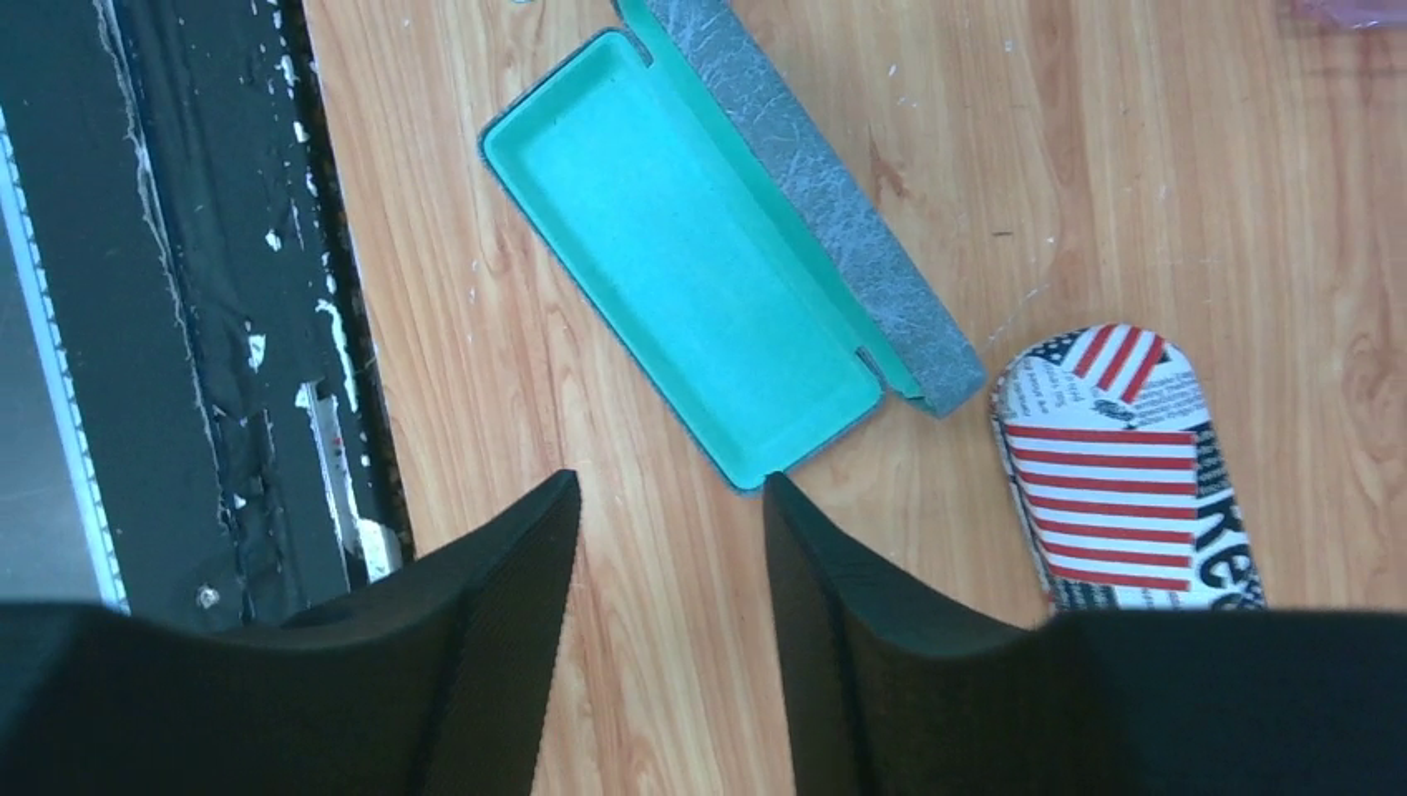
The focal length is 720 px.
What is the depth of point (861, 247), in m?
0.178
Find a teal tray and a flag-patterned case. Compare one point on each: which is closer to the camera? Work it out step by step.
Teal tray: pixel (642, 189), depth ≈ 26.2 cm
Flag-patterned case: pixel (1100, 422), depth ≈ 22.6 cm
Depths: 22.6 < 26.2
Closer to the camera: flag-patterned case
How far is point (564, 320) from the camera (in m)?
0.271
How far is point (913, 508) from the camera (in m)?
0.269
